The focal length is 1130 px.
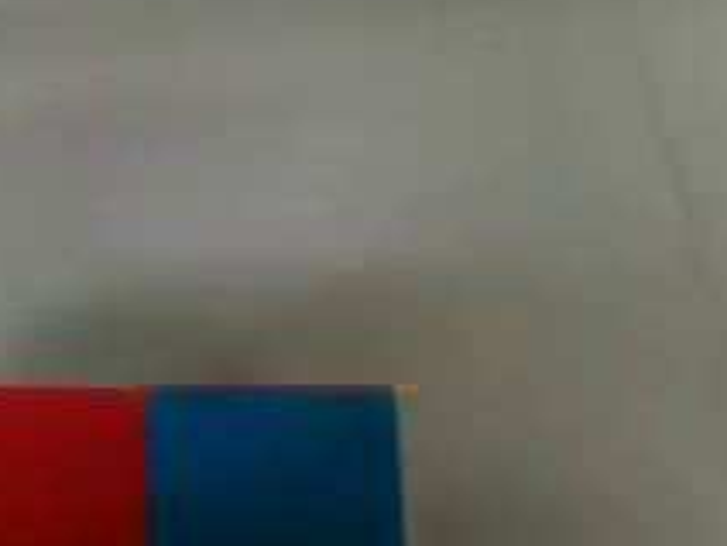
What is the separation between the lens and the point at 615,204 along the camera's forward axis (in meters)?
0.184

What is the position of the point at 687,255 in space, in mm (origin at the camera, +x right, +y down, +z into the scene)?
(46, -2, 182)

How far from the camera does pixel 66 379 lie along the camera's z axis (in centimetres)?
15.7

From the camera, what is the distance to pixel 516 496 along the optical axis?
0.530 ft

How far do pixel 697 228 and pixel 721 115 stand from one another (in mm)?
21

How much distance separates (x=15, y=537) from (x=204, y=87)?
96mm

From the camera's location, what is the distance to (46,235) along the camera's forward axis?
16.5cm

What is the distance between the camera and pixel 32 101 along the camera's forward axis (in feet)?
0.573

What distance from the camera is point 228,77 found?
0.182 meters

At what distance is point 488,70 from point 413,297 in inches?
1.64

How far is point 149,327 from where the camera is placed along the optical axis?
0.533 ft

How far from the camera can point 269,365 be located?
0.164m

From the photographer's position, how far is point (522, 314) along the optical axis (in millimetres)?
174

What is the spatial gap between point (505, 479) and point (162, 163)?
69 mm

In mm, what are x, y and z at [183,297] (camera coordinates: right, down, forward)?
(-27, 3, 165)

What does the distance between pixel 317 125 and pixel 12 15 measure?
0.054m

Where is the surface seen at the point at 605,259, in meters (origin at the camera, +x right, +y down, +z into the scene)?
(0.034, -0.002, 0.179)
